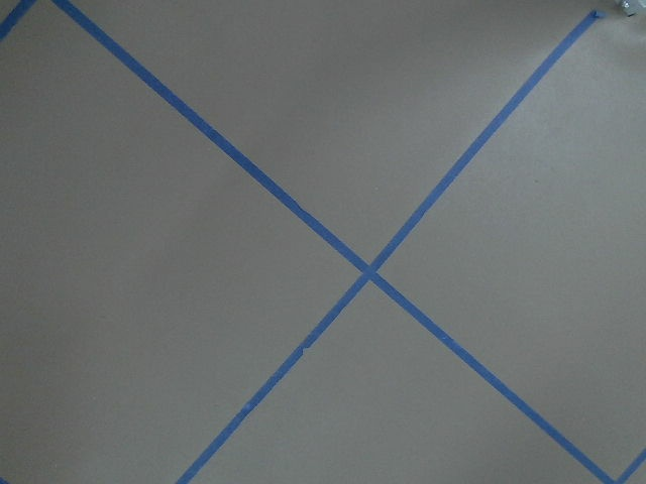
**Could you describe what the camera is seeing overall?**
The view shows a plain, flat grey-brown surface marked with straight blue lines that look like tape. Two of the lines cross near the middle to form an X, and more blue strips show near the corners. A small shiny thing is partly visible at the top right edge.

**Please tell me the depth of pixel 134,388 as seen from the camera. Give it in millimeters. Answer in a sentence.**
The distance from the camera to pixel 134,388 comes out to 462 mm.

**Is pixel 110,236 at less than 870 mm from the camera?**
yes

**What's the range from the camera to the point at 369,273 in millimeters? Answer in a sentence.**
The depth of the point at 369,273 is 479 mm.

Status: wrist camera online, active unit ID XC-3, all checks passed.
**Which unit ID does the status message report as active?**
XC-3

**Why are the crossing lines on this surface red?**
They're blue, not red.

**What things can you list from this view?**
There is a flat grey-brown surface, several blue tape-like lines, and a small shiny object at the top right edge.

